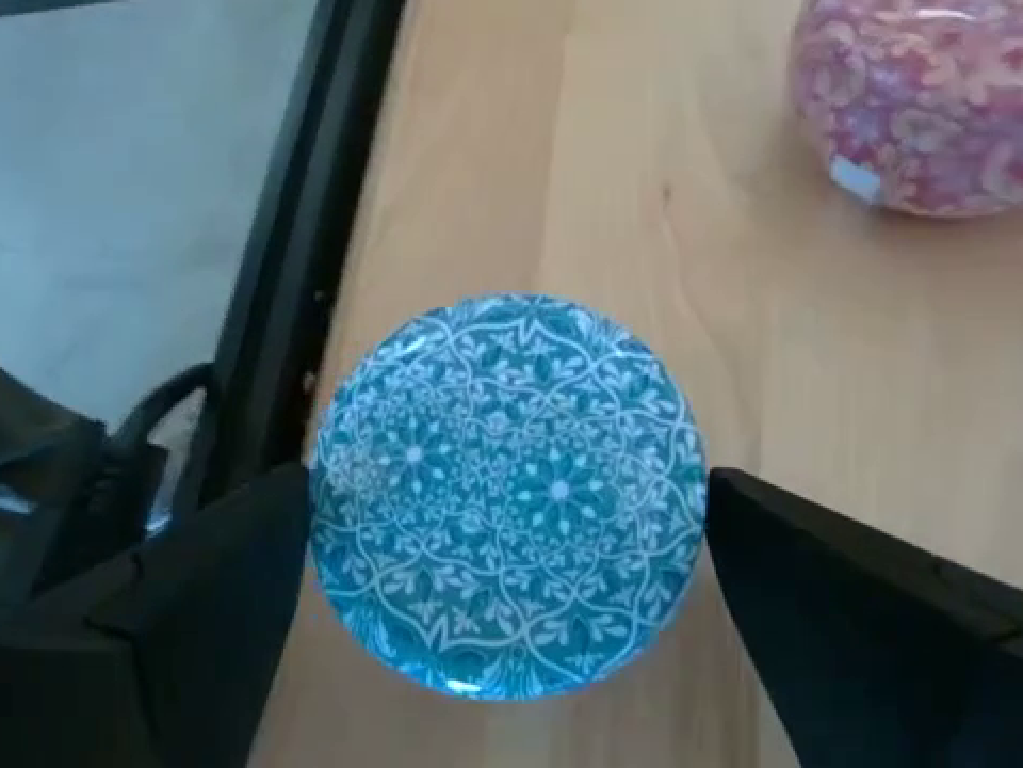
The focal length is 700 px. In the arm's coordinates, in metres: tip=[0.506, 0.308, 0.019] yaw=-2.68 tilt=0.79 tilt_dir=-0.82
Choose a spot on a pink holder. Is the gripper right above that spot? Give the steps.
Pink holder: at (962, 94)
Spot straight below the gripper: (518, 500)
Offset right in the image ≈ 0.073 m
Offset up in the image ≈ 0.056 m
Image right, in the arm's axes = (cos(yaw), sin(yaw)) = (cos(-2.68), sin(-2.68)) = (-0.895, -0.445)
Image up, in the arm's axes = (-sin(yaw), cos(yaw)) = (0.445, -0.895)
Move = offset right × image right + offset up × image up = 0.073 × (-0.895, -0.445) + 0.056 × (0.445, -0.895) = (-0.040, -0.083) m
Goal = tip + move = (0.506, 0.308) + (-0.040, -0.083) = (0.466, 0.225) m
Distance to move = √((-0.040)² + (-0.083)²) = 0.092 m
Lined up (within 0.02 m)? 0.092 ≥ 0.02, so no
